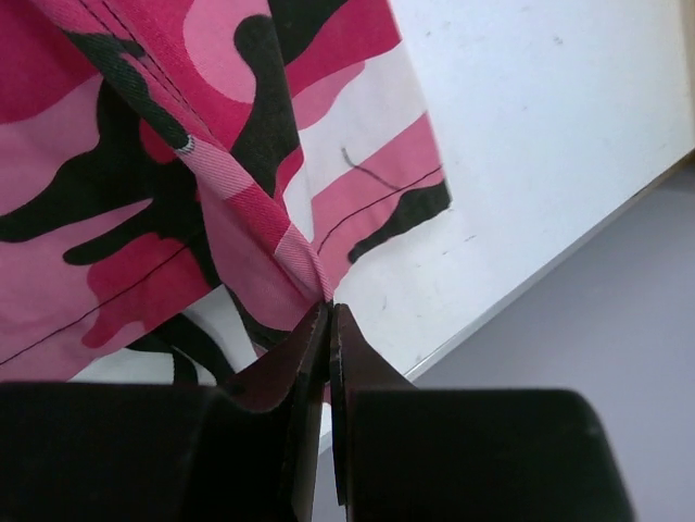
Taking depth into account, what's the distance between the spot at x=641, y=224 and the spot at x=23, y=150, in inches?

About 14.9 inches, straight-line.

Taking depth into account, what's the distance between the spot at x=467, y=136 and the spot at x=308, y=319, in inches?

About 6.3 inches, straight-line.

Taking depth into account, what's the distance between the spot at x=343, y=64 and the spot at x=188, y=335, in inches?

About 5.9 inches, straight-line.

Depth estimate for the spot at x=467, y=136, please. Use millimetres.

235 millimetres.

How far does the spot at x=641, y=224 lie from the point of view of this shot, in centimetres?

Somewhere near 31.5 centimetres.

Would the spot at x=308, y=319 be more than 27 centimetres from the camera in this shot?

No

